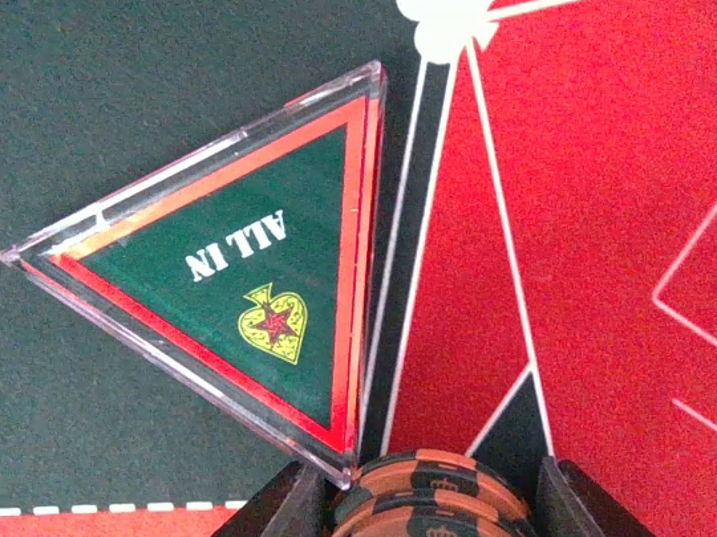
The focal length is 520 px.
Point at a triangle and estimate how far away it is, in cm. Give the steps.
Pixel: (222, 264)
Opposite edges: (170, 372), (376, 63)
Apparent size = sqrt((376 - 170)^2 + (372 - 63)^2) = 371 px
Physical size: about 6.5 cm
Depth = focal length * physical size / apparent size = 520 * 6.5 / 371 = 9.1 cm
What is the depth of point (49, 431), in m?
0.10
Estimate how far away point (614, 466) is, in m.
0.09
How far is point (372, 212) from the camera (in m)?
0.09
